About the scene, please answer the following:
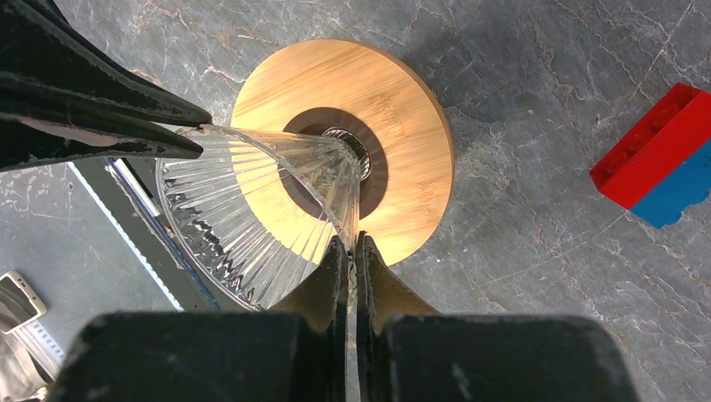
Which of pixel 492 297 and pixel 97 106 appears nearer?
pixel 97 106

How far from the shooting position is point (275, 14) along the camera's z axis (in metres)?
0.266

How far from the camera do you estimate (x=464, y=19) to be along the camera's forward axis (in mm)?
224

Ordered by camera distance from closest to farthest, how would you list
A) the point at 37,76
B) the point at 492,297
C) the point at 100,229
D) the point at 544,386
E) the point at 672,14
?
the point at 544,386 < the point at 37,76 < the point at 672,14 < the point at 492,297 < the point at 100,229

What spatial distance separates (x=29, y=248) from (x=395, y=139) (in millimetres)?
601

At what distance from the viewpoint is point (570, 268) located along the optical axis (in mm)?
260

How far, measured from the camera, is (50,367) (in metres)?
0.670

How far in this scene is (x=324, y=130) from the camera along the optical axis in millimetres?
179

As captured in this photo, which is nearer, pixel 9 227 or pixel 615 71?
pixel 615 71

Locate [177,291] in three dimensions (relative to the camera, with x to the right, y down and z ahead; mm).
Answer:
(-205, 104, 435)

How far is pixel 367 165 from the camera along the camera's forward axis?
0.179 metres

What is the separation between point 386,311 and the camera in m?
0.077

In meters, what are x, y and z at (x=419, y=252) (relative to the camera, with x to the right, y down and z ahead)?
(0.051, 0.041, 0.300)

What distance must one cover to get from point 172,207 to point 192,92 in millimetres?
196

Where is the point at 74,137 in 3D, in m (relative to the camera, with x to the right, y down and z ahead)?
(-0.064, -0.015, 0.086)

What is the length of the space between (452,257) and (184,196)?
0.666 feet

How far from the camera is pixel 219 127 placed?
0.426 feet

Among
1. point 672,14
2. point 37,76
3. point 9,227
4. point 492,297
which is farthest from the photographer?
point 9,227

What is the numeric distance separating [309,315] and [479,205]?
216 mm

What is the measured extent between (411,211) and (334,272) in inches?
3.34

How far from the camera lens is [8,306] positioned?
598mm

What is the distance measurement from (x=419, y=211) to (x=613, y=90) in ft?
0.453
